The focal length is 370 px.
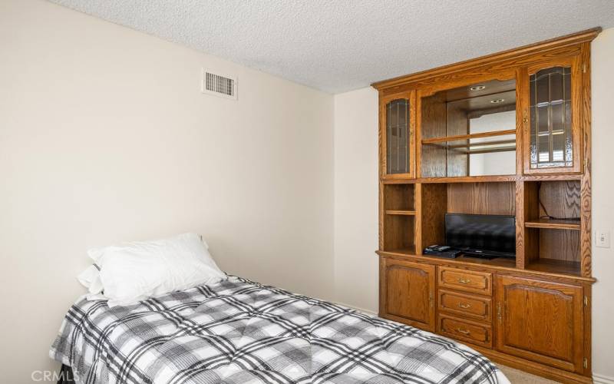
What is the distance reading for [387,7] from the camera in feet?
7.40

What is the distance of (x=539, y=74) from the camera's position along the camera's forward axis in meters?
2.83

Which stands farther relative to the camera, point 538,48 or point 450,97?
point 450,97

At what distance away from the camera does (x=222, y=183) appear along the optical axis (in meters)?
3.12

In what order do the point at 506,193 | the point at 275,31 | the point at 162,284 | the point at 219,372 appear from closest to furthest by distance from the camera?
the point at 219,372, the point at 162,284, the point at 275,31, the point at 506,193

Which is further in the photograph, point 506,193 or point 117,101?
point 506,193

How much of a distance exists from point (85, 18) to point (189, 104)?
0.84m

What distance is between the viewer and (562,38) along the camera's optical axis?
8.70 ft

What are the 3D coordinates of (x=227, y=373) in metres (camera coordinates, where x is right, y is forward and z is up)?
(-0.28, 1.32, -0.65)

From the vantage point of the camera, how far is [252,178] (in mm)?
3361

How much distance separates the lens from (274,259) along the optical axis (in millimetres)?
3566

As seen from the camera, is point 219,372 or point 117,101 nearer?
point 219,372

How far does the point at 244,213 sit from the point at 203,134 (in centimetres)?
77

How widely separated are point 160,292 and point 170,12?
1.74 meters

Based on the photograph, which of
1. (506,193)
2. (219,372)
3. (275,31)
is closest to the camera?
(219,372)

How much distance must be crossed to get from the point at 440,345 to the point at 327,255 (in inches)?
104

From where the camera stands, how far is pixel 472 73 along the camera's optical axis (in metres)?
3.15

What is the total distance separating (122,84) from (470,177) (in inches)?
110

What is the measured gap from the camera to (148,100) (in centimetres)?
265

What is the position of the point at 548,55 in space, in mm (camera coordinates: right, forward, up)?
(1812, 2766, 1023)

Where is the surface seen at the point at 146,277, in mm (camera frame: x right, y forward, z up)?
(-933, 2137, -496)

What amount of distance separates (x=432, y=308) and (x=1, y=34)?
3624 millimetres

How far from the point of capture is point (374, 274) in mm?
3877
